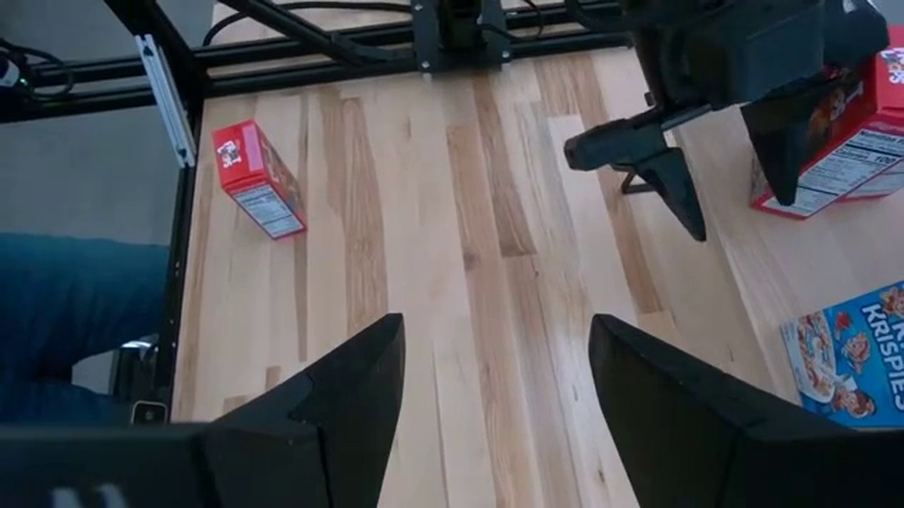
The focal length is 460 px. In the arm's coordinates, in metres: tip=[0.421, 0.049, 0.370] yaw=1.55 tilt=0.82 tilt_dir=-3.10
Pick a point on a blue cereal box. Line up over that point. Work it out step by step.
Blue cereal box: pixel (845, 339)
Spot straight below the gripper: (492, 445)
Gap right in the picture: about 0.213 m
Gap up in the picture: about 0.045 m
Picture right, in the arm's axes = (cos(yaw), sin(yaw)) = (cos(1.55), sin(1.55)) = (0.021, 1.000)
Picture up, in the arm's axes = (-sin(yaw), cos(yaw)) = (-1.000, 0.021)
Move = gap right * picture right + gap up * picture up = 0.213 * (0.021, 1.000) + 0.045 * (-1.000, 0.021) = (-0.041, 0.214) m
New position = tip + move = (0.421, 0.049) + (-0.041, 0.214) = (0.380, 0.263) m
Length of the move = sqrt((-0.041)^2 + 0.214^2) = 0.218 m
Lined up before the move (within 0.02 m)? 0.218 >= 0.02, so no
